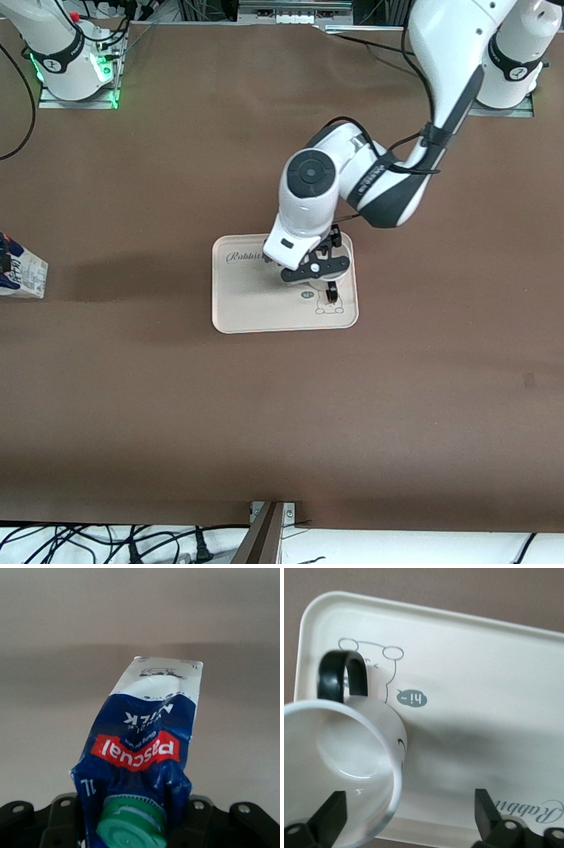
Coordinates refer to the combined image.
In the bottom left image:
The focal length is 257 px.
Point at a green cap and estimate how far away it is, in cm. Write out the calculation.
Location: (132, 825)
Edge pixels: (99, 821), (166, 821)
Span in pixels = 166 − 99 = 67 px
Physical span ≈ 3.0 cm
Depth = focal length × physical span ÷ span in pixels = 257 × 3.0 ÷ 67 = 11.5 cm
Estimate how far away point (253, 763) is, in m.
0.483
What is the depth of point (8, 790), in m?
0.532
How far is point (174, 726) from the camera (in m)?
0.141
